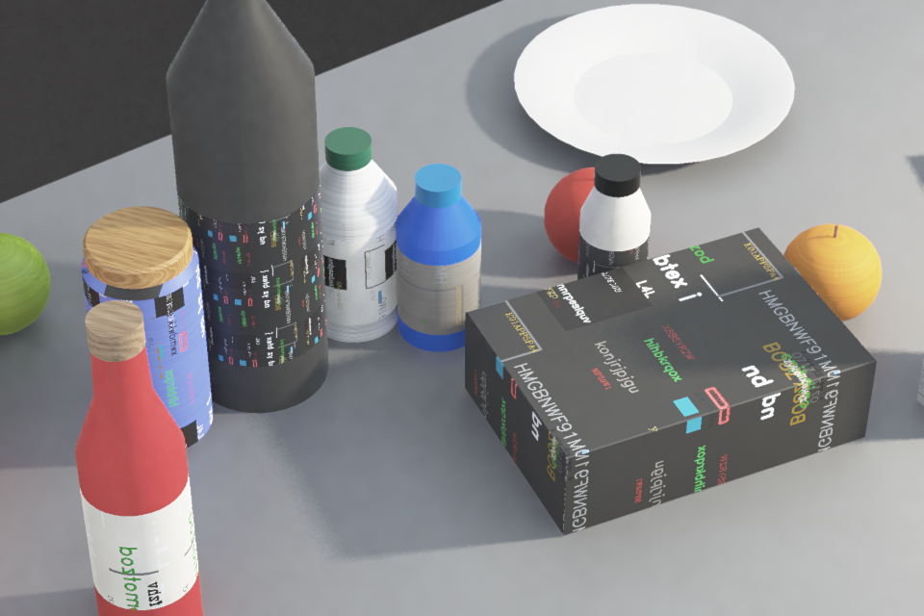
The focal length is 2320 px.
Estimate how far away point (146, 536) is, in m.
1.277
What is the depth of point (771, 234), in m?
1.639
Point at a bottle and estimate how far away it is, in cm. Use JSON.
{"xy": [134, 478], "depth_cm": 124.9}
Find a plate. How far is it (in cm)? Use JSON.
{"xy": [654, 83], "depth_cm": 177.4}
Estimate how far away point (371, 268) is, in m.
1.513
